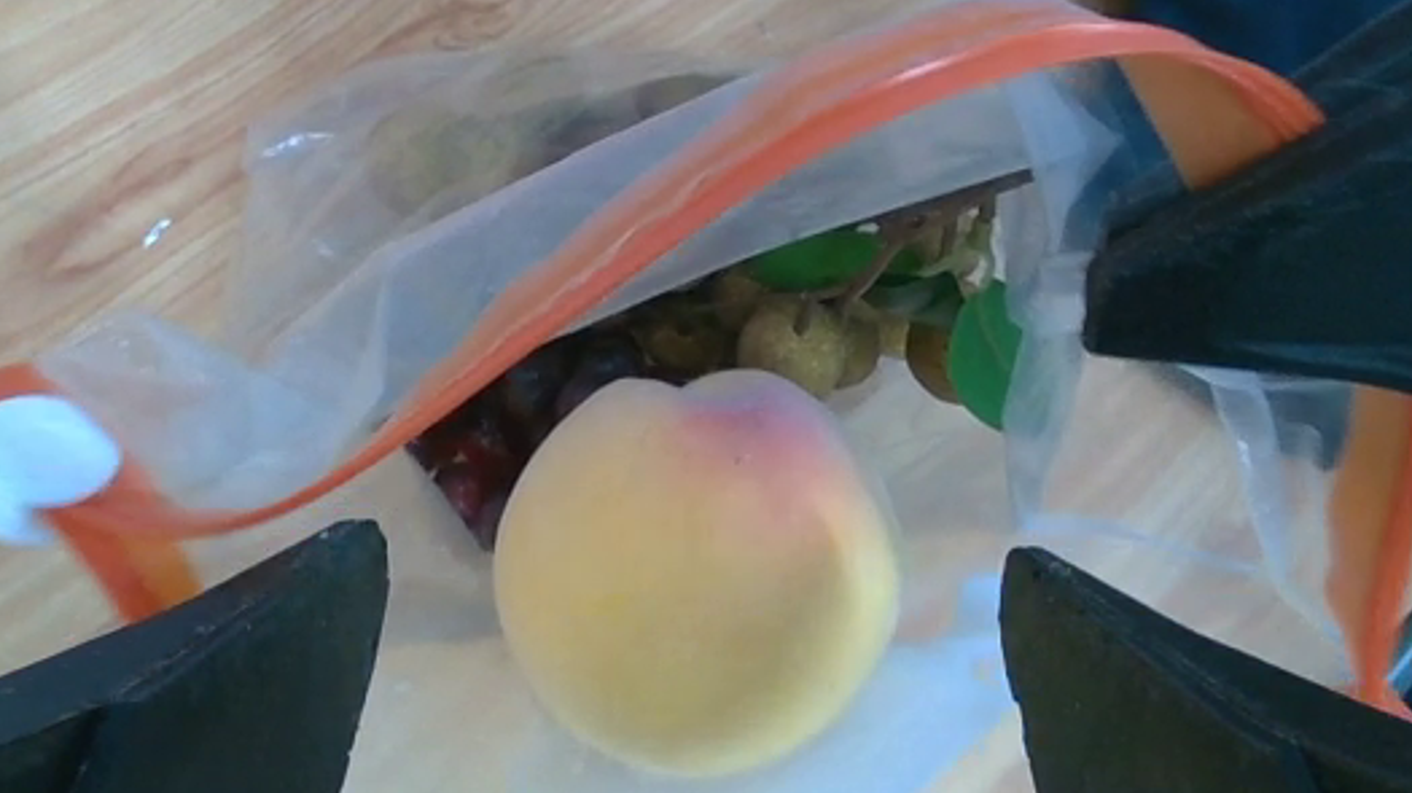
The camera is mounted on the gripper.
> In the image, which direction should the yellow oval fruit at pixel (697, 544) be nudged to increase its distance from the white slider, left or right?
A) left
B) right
B) right
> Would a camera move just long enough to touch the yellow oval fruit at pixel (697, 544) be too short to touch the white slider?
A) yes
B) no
B) no
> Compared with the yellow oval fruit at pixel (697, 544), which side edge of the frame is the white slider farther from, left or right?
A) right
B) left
A) right
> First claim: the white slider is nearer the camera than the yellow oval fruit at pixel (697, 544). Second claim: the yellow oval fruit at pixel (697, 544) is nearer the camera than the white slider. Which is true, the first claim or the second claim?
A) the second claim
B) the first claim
B) the first claim
